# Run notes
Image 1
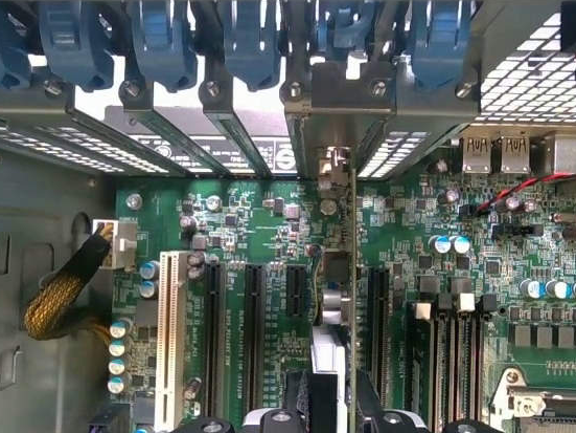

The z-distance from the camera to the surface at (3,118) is 111 millimeters.
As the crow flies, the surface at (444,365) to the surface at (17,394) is 188 millimeters.
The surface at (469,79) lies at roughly 99 millimeters from the camera.
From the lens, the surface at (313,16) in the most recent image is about 96 millimeters away.
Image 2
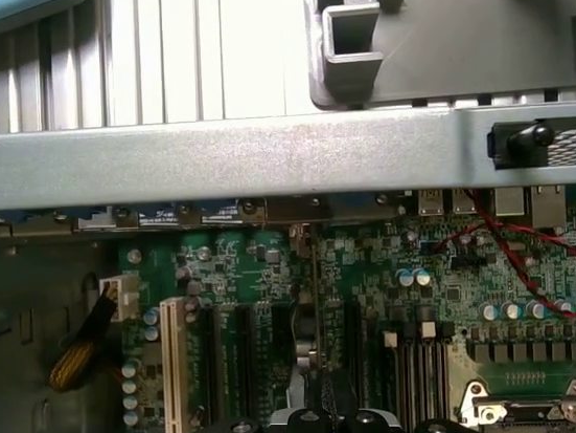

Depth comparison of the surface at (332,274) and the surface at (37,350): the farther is the surface at (332,274).
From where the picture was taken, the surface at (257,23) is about 262 millimeters away.
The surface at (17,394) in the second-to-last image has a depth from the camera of 158 millimeters.
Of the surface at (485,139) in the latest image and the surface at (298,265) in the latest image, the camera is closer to the surface at (485,139) in the latest image.
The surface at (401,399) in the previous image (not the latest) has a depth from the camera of 203 millimeters.
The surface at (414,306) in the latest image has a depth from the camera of 232 millimeters.
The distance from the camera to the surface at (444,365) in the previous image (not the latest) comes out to 201 millimeters.
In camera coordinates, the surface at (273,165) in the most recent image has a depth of 87 millimeters.
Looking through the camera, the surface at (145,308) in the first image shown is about 211 millimeters away.
